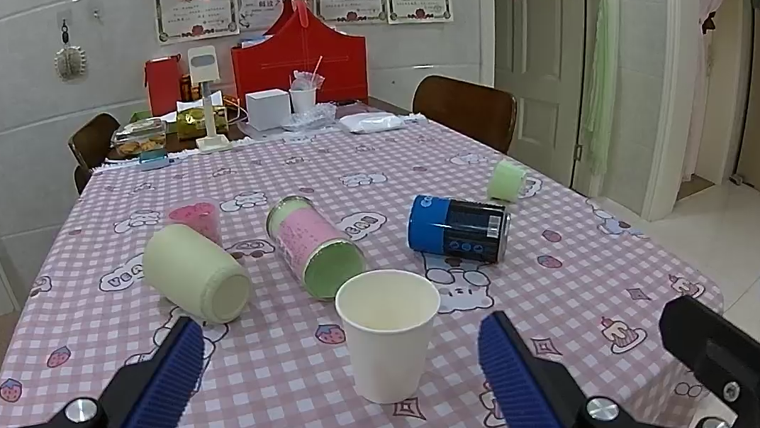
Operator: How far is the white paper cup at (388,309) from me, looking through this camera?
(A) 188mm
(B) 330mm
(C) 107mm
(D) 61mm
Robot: B
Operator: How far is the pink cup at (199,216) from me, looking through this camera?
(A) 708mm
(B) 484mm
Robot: B
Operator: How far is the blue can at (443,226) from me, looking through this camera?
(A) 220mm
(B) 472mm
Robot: B
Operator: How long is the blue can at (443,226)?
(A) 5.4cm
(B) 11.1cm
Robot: B
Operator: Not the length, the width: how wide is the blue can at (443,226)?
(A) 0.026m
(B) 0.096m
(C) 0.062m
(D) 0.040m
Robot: C
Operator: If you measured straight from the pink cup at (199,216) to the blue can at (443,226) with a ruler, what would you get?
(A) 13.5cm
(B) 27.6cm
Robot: B
